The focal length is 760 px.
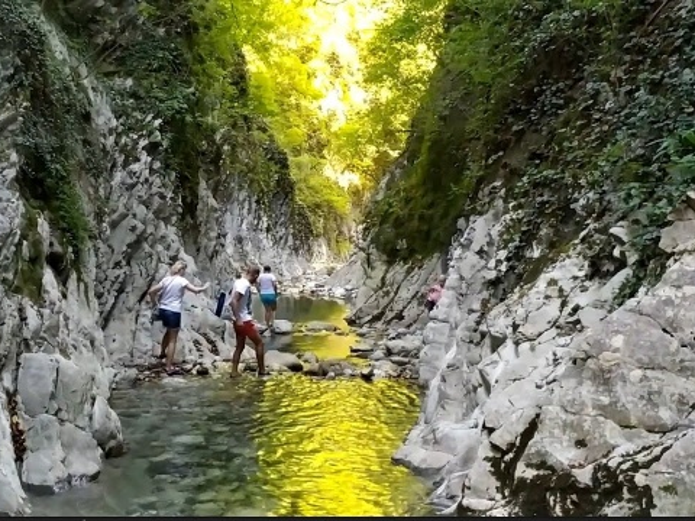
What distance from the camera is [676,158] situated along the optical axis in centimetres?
712

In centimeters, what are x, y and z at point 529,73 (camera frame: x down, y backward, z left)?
(-335, -1369, -324)

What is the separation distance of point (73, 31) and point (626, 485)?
12.7 meters

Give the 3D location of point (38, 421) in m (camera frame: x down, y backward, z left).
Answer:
(1.55, -7.10, 2.96)

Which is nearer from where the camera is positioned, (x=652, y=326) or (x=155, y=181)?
(x=652, y=326)

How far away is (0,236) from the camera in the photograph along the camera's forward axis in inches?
293

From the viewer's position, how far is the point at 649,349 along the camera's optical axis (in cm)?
555

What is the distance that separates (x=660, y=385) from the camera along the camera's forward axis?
17.3ft

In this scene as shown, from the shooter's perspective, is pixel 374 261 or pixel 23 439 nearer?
pixel 23 439

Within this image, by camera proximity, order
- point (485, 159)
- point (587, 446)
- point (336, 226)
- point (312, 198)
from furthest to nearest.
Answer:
point (336, 226) → point (312, 198) → point (485, 159) → point (587, 446)

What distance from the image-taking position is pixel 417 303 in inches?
798

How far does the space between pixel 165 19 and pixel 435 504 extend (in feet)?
48.4

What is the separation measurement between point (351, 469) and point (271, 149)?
3387cm

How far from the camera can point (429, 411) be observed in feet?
30.2

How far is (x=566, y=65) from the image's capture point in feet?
41.2

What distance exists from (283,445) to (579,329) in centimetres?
366

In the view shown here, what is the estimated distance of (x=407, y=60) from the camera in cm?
2369

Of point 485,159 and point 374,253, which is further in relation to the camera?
point 374,253

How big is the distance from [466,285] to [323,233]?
6377cm

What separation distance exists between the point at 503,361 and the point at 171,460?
12.0ft

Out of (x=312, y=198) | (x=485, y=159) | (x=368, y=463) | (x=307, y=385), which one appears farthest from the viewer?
(x=312, y=198)

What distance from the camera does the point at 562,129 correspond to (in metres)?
11.4

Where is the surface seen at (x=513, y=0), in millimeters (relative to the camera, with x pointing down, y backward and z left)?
(-4813, -14192, -3063)
